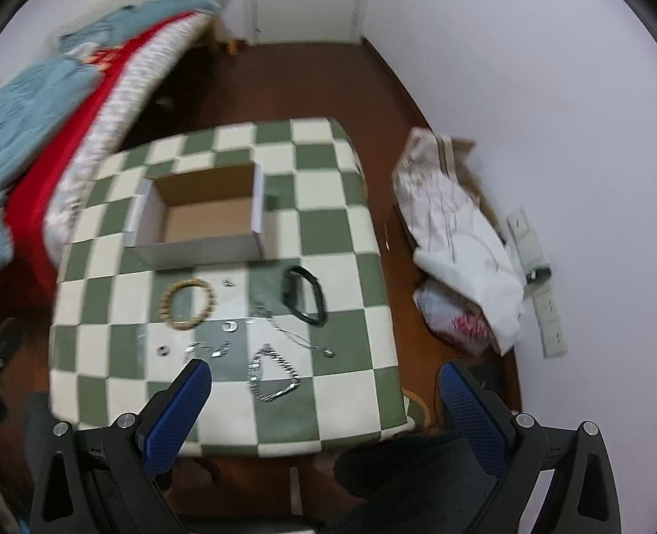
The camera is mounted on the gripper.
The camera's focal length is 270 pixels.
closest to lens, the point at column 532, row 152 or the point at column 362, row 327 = The point at column 362, row 327.
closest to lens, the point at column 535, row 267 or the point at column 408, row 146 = The point at column 535, row 267.
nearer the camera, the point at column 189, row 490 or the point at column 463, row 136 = The point at column 189, row 490.
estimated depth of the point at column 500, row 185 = 742 millimeters.
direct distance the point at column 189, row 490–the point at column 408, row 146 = 1227 millimeters.
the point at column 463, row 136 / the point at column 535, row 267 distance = 588 millimeters.
